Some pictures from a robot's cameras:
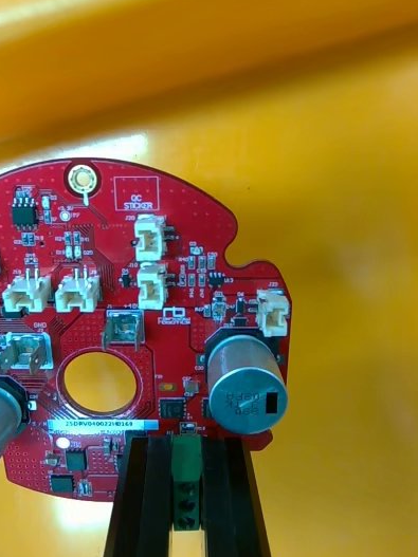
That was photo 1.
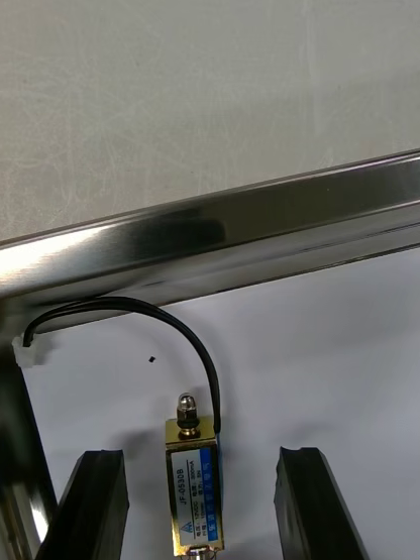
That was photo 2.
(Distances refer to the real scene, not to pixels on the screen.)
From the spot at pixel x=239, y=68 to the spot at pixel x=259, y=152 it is 2.4 cm.
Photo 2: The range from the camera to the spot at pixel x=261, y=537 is 11.8 cm.
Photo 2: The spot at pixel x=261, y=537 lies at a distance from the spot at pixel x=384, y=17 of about 15.8 cm.
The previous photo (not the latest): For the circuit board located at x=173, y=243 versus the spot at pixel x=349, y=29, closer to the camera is the circuit board located at x=173, y=243.
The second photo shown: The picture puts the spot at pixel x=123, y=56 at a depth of 10.9 cm.
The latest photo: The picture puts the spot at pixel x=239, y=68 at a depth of 11.2 cm.
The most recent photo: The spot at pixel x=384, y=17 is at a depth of 11.5 cm.
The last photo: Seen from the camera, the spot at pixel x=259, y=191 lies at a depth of 8.3 cm.
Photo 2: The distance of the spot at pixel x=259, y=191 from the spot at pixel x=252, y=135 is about 3.8 cm.
